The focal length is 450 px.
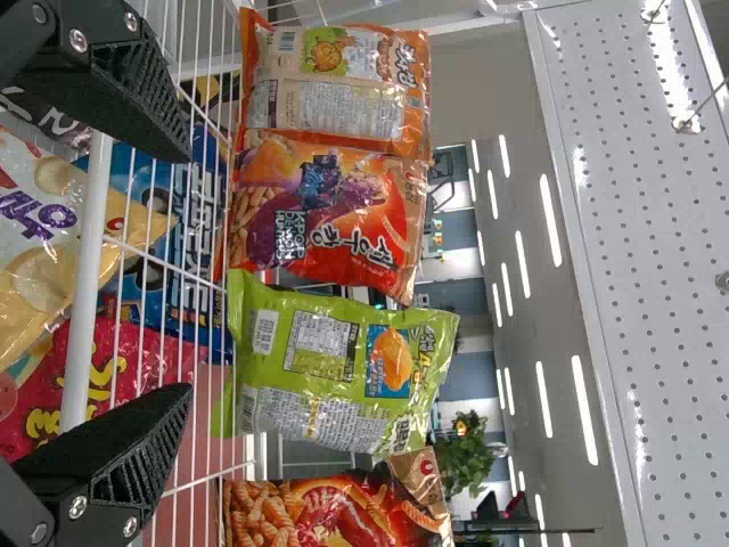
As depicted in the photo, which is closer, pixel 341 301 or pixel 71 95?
pixel 71 95

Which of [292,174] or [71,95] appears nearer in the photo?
[71,95]

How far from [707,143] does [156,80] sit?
1.760ft

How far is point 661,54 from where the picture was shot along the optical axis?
0.49 metres

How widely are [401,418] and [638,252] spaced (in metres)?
0.29

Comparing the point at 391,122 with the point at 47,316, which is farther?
the point at 391,122

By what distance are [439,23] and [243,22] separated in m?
0.24

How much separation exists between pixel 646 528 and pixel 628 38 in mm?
505

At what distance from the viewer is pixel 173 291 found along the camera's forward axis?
0.46 m

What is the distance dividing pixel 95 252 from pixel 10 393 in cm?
20.8

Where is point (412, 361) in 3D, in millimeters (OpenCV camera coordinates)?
(43, 91, 448)

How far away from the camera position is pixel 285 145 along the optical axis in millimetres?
474

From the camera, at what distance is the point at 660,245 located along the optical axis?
1.458 feet

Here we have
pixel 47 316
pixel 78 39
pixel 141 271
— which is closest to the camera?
pixel 78 39

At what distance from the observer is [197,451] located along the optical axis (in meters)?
0.41

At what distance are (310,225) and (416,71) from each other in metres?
0.23

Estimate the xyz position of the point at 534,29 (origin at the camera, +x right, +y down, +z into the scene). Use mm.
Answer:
(198, -291, 533)

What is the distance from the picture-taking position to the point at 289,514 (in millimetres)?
381

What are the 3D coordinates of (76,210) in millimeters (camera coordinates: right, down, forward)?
(-259, -54, 394)

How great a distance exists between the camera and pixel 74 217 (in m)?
0.39

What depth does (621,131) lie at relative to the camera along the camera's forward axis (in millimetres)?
479

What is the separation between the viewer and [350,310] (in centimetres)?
44.1

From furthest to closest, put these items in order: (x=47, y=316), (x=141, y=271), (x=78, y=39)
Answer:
(x=141, y=271), (x=47, y=316), (x=78, y=39)
